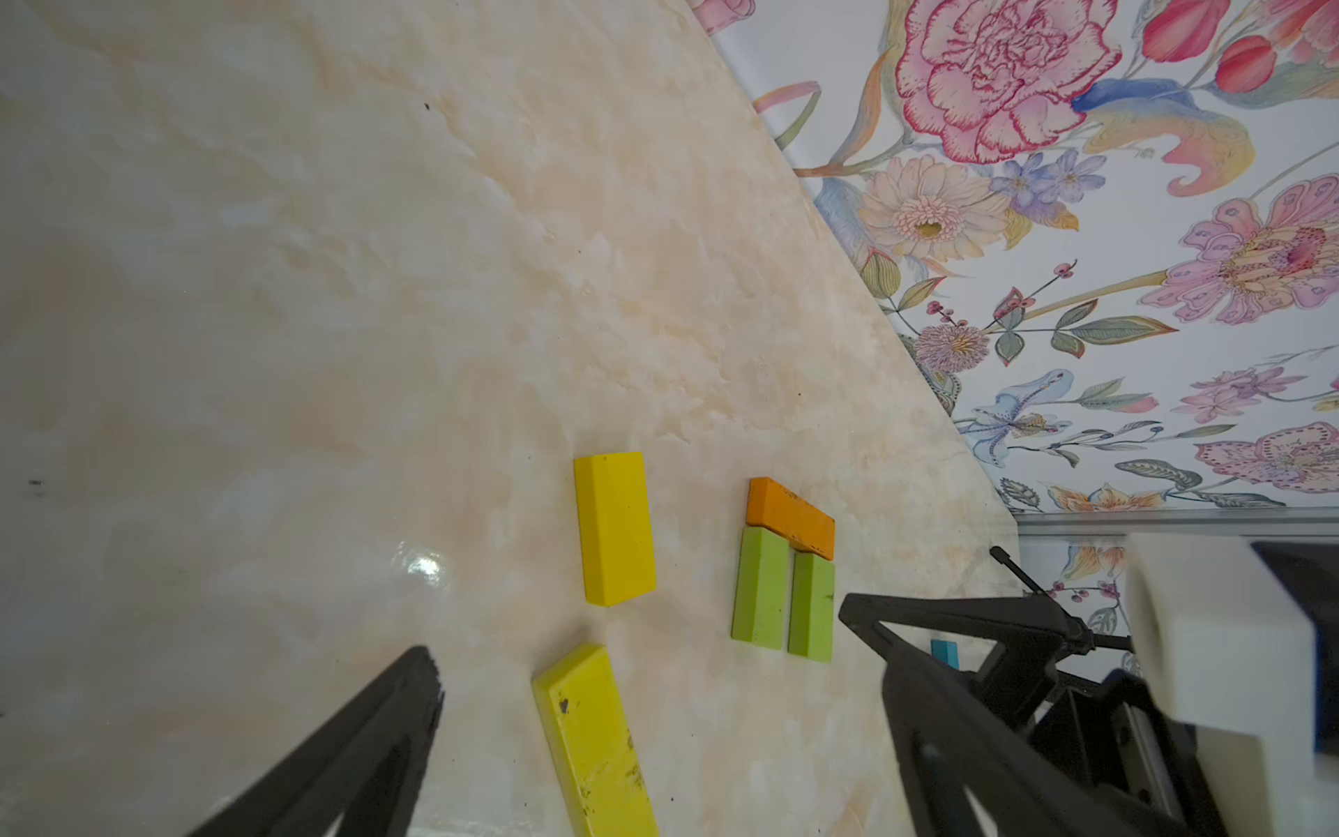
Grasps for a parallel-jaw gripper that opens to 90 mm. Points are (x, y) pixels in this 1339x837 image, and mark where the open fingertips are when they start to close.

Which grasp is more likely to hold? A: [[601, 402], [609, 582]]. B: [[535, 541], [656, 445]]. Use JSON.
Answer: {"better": "B", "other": "finger_hits_object"}

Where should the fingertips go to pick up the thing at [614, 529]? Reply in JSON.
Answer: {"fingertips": [[550, 534], [656, 502]]}

